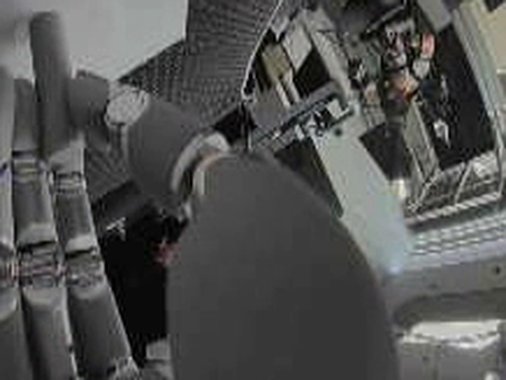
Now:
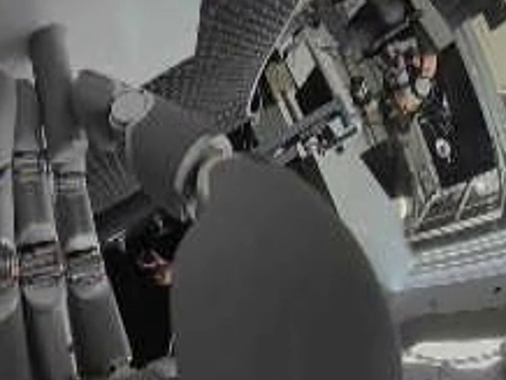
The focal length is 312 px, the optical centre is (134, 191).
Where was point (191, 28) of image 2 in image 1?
[181, 12]
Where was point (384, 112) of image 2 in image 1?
[382, 94]
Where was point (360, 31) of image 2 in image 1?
[357, 13]
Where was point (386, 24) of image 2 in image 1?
[383, 6]
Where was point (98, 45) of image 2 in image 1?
[90, 29]
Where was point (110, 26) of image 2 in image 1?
[98, 12]
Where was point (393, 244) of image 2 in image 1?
[392, 226]
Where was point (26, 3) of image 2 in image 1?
out of view
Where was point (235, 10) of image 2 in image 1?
out of view
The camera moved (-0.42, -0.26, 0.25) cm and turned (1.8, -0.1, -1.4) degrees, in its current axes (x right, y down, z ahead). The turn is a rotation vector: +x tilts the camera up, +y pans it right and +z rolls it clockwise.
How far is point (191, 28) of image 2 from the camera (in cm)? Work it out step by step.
Same point in image 1: (181, 12)
Lens distortion: too large to triangulate
Depth: about 18.5 cm
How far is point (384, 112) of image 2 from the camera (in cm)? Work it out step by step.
Same point in image 1: (382, 94)
Lens distortion: too large to triangulate
Depth: about 217.3 cm
